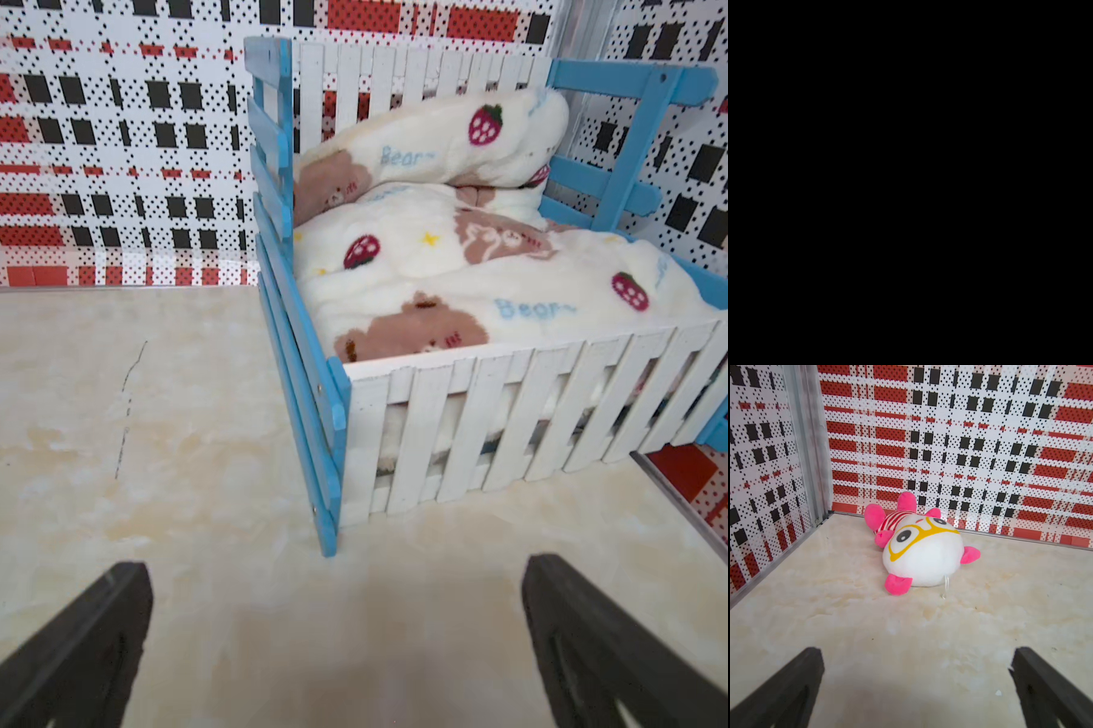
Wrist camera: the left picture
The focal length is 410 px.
Q1. Robot, how far forward along the gripper's pointing direction is the toy cot at x=533, y=409 from your fingertips, in centimeters? Tell me briefly.
A1. 12 cm.

Q2. Does reaching the toy cot at x=533, y=409 mean moving the hand left or right? Tell me briefly.
A2. The toy cot at x=533, y=409? right.

